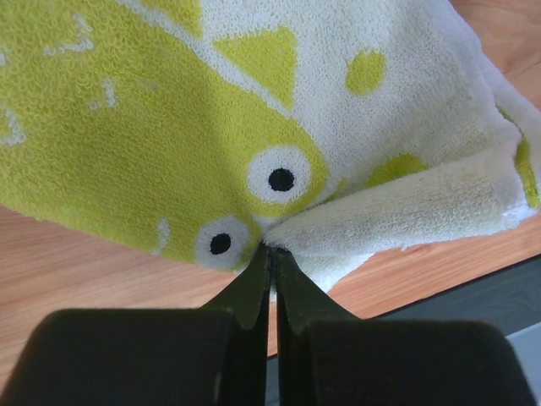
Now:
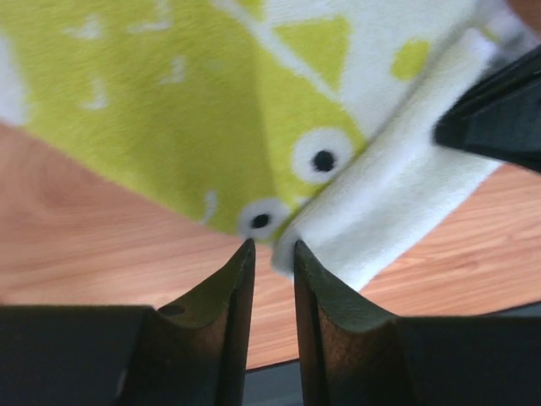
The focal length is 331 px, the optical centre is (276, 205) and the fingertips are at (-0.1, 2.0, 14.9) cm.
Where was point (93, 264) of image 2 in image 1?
[9, 293]
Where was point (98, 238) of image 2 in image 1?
[10, 264]
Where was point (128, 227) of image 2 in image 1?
[47, 248]
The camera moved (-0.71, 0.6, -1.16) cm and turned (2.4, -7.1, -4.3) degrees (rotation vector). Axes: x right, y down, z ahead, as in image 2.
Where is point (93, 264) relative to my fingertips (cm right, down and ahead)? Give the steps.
Match in image 1: (9, 293)
Lens distortion: small
Corrected for the turn = (9, 293) rotated by (-2.4, 7.1, 4.3) degrees = (63, 282)
Parallax in x = 63 − 93 = -30 px
Pixels from centre = 63 − 276 = -213 px
Depth = (focal length × move right − pixels from centre × move ahead) / parallax = (331 × (-0.71) − (-213) × (-1.16)) / (-30) = (-235.01 − 247.08) / (-30) = -482.09 / (-30) = 16.1 cm
Right of the camera = (x − centre x) × depth / focal length = (93 − 276) × 16.1 / 331 = -8.9 cm
Down from the camera = (y − centre y) × depth / focal length = (264 − 205) × 16.1 / 331 = 2.9 cm
Offset = (right, down, depth) − fingertips = (-8.9, 2.9, 16.1) − (-0.1, 2.0, 14.9) = (-8.8, 0.9, 1.2) cm
Between the fingers? no
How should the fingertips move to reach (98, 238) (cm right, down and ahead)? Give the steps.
Match in image 1: (10, 264)
Lens distortion: small
Corrected for the turn = (10, 264) rotated by (-2.4, 7.1, 4.3) degrees = (66, 256)
Parallax in x = 66 − 98 = -32 px
Pixels from centre = 66 − 276 = -210 px
Depth = (focal length × move right − pixels from centre × move ahead) / parallax = (331 × (-0.71) − (-210) × (-1.16)) / (-32) = (-235.01 − 243.6) / (-32) = -478.61 / (-32) = 15.0 cm
Right of the camera = (x − centre x) × depth / focal length = (98 − 276) × 15.0 / 331 = -8.1 cm
Down from the camera = (y − centre y) × depth / focal length = (238 − 205) × 15.0 / 331 = 1.5 cm
Offset = (right, down, depth) − fingertips = (-8.1, 1.5, 15.0) − (-0.1, 2.0, 14.9) = (-8.0, -0.5, 0.1) cm
Between the fingers? no
